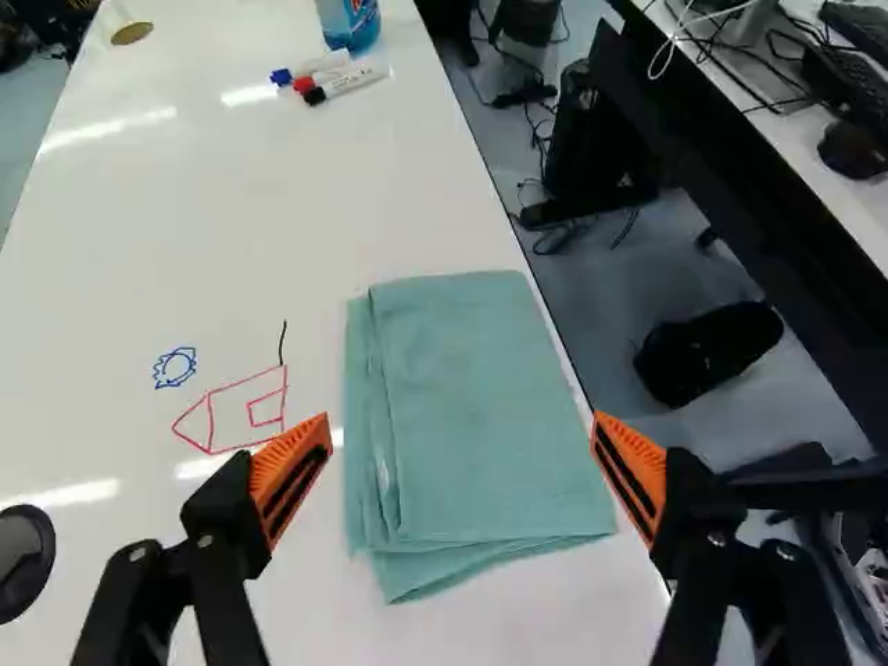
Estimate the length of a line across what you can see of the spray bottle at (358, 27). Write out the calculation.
Real size ≈ 8.7 cm
Endpoints: (322, 27), (380, 27)
Size in pixels = 380 - 322 = 58 px
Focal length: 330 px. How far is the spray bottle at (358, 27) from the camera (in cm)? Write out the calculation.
Depth = focal length * real size / size in pixels = 330 * 8.7 / 58 = 49.5 cm
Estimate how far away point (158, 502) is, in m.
0.265
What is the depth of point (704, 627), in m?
0.081
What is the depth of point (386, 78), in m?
0.482
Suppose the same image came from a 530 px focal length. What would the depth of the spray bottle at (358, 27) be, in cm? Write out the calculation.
Depth = focal length * real size / size in pixels = 530 * 8.7 / 58 = 79.5 cm
